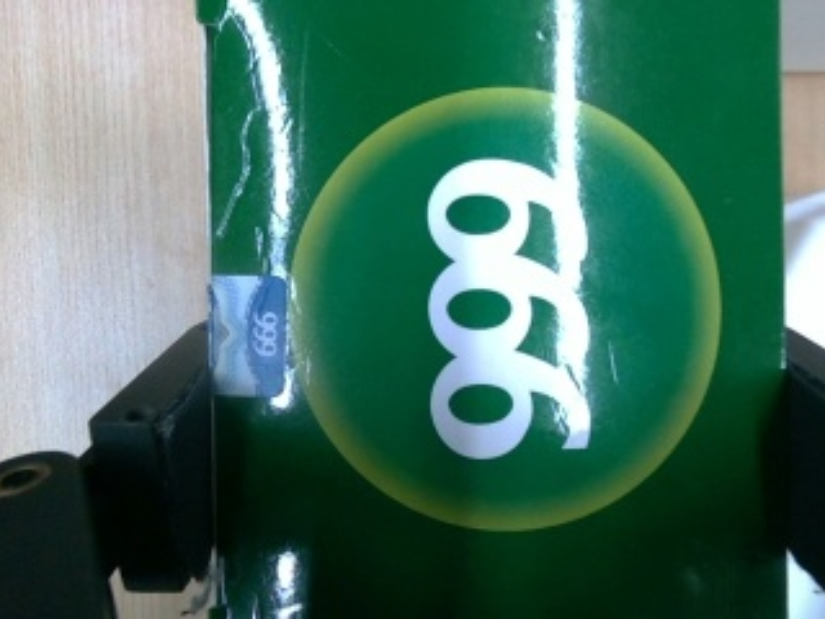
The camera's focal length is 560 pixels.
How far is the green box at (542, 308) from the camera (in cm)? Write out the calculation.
True size ≈ 7.9 cm
Edges: (212, 311), (779, 307)
Size in the image = sqrt((779 - 212)^2 + (311 - 307)^2) = 567 px
Depth = focal length * true size / size in the image = 560 * 7.9 / 567 = 7.8 cm
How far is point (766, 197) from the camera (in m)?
0.08
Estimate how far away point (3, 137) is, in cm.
16.7
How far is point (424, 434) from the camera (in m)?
0.08
